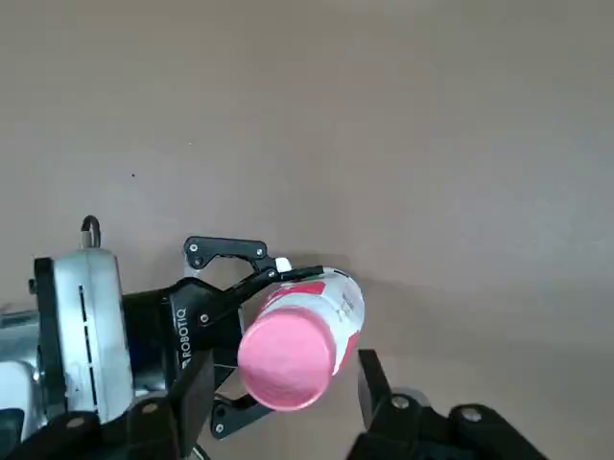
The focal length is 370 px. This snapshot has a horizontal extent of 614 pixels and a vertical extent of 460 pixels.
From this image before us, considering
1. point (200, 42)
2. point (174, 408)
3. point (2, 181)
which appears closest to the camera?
point (174, 408)

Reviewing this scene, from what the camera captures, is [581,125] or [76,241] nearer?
[581,125]

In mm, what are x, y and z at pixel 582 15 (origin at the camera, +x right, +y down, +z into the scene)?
(241, -190, 325)

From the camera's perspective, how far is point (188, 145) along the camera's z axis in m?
0.37

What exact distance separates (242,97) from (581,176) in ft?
1.04

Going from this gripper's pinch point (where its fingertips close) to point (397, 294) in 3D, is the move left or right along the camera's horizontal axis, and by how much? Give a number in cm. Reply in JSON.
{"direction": "right", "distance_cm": 9.0}

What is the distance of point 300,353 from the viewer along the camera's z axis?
5.96 inches

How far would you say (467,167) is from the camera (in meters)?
0.33

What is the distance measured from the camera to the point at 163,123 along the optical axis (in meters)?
0.37

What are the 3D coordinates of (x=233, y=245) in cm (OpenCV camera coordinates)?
(-5.5, 1.0, 27.3)

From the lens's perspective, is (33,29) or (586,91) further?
(33,29)

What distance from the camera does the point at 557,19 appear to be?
32.7 centimetres

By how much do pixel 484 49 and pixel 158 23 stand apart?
0.32m

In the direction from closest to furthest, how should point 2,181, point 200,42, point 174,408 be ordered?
1. point 174,408
2. point 200,42
3. point 2,181

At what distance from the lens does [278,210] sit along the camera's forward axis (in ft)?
1.16

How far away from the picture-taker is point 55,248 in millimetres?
385

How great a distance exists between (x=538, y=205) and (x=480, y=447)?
297 millimetres

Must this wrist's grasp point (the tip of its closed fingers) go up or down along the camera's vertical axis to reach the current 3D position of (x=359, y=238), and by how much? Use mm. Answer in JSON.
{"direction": "up", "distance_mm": 49}

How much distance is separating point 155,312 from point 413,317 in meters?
0.22

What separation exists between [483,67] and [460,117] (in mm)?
49

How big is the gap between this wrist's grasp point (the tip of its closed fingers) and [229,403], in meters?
0.13

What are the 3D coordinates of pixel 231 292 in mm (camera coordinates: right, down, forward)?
(-54, 43, 264)

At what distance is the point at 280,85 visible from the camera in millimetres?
358

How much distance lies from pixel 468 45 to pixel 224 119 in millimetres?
239

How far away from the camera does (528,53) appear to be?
329mm

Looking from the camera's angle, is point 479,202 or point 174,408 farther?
point 479,202

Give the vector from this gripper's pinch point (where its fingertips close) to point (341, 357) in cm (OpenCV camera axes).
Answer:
(2.4, 0.6, 2.3)
